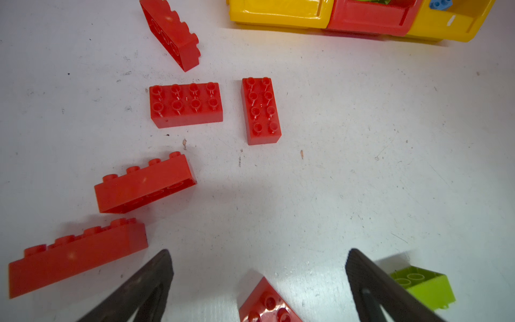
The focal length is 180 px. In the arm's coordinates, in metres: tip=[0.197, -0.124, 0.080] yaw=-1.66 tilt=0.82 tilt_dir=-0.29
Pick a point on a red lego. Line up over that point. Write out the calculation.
Red lego: pixel (49, 264)
Going straight down, the gripper lands at: (240, 246)
Error right in the image ≈ -0.121 m
Error up in the image ≈ -0.004 m
Image right, in the arm's axes = (cos(yaw), sin(yaw)) = (cos(-1.66), sin(-1.66)) = (-0.089, -0.996)
Image up, in the arm's axes = (-sin(yaw), cos(yaw)) = (0.996, -0.089)
Move = error right * image right + error up * image up = -0.121 * (-0.089, -0.996) + (-0.004) * (0.996, -0.089) = (0.007, 0.121) m
Target = tip + move = (0.197, -0.124) + (0.007, 0.121) = (0.204, -0.003) m
Distance to move = sqrt(0.007^2 + 0.121^2) = 0.121 m
Lined up before moving (within 0.02 m)? 0.121 >= 0.02, so no
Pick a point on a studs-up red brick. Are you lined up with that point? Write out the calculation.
Studs-up red brick: pixel (124, 192)
Going straight down, the gripper lands at: (240, 246)
Error right in the image ≈ -0.088 m
Error up in the image ≈ 0.038 m
Image right, in the arm's axes = (cos(yaw), sin(yaw)) = (cos(-1.66), sin(-1.66)) = (-0.089, -0.996)
Image up, in the arm's axes = (-sin(yaw), cos(yaw)) = (0.996, -0.089)
Move = error right * image right + error up * image up = -0.088 * (-0.089, -0.996) + 0.038 * (0.996, -0.089) = (0.046, 0.084) m
Target = tip + move = (0.197, -0.124) + (0.046, 0.084) = (0.243, -0.040) m
Distance to move = sqrt(0.046^2 + 0.084^2) = 0.096 m
Lined up (within 0.02 m)? 0.096 >= 0.02, so no
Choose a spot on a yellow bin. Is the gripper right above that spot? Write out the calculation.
Yellow bin: pixel (304, 14)
Going straight down, the gripper lands at: (240, 246)
Error right in the image ≈ 0.064 m
Error up in the image ≈ 0.234 m
Image right, in the arm's axes = (cos(yaw), sin(yaw)) = (cos(-1.66), sin(-1.66)) = (-0.089, -0.996)
Image up, in the arm's axes = (-sin(yaw), cos(yaw)) = (0.996, -0.089)
Move = error right * image right + error up * image up = 0.064 * (-0.089, -0.996) + 0.234 * (0.996, -0.089) = (0.227, -0.085) m
Target = tip + move = (0.197, -0.124) + (0.227, -0.085) = (0.424, -0.209) m
Distance to move = sqrt(0.227^2 + (-0.085)^2) = 0.242 m
Lined up (within 0.02 m)? 0.242 >= 0.02, so no
